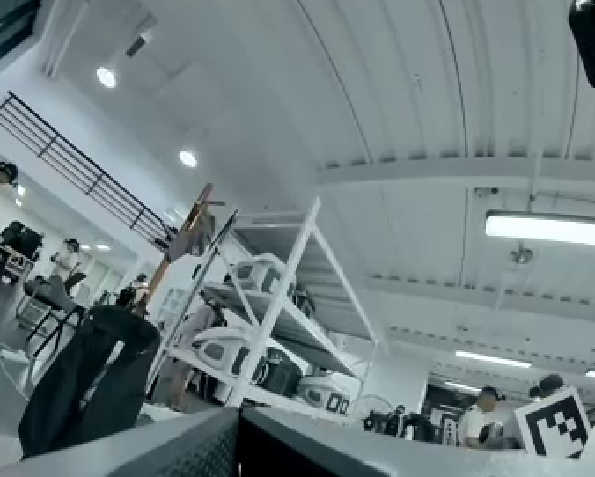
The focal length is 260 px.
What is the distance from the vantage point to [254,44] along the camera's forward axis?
5.286ft

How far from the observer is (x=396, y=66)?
1525 mm

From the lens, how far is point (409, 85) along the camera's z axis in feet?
5.259

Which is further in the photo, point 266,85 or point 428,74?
point 266,85

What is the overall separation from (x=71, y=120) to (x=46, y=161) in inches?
43.11

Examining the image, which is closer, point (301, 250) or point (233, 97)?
point (301, 250)

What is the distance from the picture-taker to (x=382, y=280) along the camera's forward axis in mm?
3714

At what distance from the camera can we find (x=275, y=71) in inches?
69.50

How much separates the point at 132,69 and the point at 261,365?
552.4 centimetres

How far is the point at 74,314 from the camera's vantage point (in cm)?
187.6

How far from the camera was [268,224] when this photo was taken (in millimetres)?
1509

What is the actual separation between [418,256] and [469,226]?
0.767 m

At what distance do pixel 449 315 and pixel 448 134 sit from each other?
308.3cm

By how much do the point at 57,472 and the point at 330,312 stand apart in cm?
243.4

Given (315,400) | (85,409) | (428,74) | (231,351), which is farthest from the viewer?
(315,400)

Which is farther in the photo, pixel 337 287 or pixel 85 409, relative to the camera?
pixel 337 287

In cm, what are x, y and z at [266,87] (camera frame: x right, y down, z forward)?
(-18.6, -112.7, 188.2)

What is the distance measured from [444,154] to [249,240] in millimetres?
1550

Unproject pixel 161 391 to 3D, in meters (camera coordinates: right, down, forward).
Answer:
(-1.455, 1.690, 2.346)

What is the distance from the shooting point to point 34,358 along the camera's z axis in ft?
4.605

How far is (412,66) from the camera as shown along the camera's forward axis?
149.0 cm

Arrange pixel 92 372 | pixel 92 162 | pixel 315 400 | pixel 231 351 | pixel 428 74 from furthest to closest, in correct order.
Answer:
1. pixel 92 162
2. pixel 315 400
3. pixel 428 74
4. pixel 231 351
5. pixel 92 372

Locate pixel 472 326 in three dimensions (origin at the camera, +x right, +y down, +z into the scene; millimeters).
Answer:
(2817, 1269, 3866)
